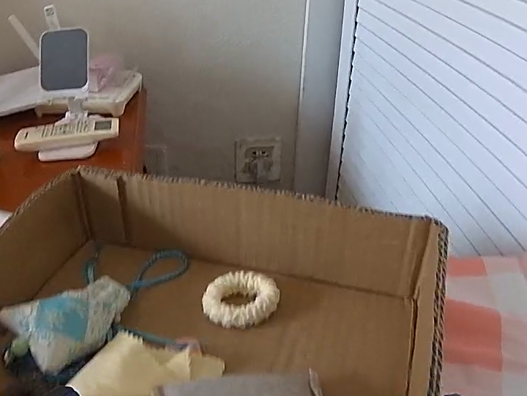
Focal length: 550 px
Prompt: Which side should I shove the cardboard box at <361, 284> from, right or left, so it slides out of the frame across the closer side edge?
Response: left

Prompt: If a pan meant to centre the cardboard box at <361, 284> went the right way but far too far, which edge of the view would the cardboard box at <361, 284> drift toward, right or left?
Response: left

